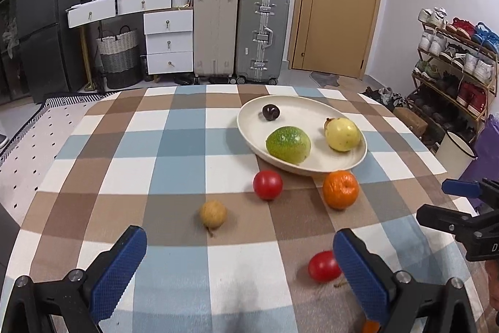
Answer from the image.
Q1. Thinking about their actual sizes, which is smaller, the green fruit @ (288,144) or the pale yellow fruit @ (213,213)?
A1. the pale yellow fruit

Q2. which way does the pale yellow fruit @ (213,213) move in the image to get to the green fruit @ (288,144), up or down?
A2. up

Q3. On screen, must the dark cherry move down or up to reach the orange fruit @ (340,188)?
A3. down

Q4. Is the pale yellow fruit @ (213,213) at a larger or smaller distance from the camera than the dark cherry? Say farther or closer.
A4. closer

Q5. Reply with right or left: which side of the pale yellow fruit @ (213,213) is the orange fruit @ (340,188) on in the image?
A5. right

